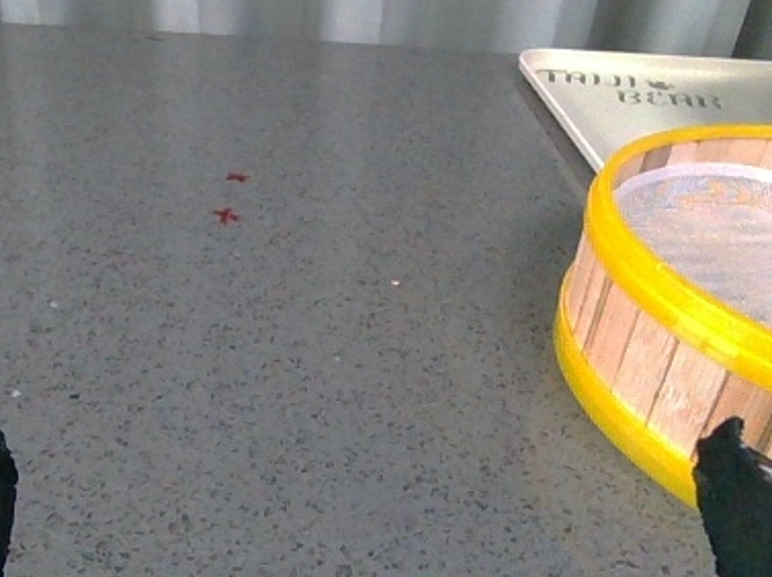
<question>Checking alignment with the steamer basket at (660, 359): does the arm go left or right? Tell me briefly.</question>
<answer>right</answer>
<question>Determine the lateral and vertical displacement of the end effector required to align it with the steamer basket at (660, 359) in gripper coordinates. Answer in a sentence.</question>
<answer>It's 11.4 centimeters right and 7.9 centimeters down in the gripper's frame.</answer>
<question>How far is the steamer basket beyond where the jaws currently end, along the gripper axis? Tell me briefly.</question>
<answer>Close to 13.5 centimeters.</answer>
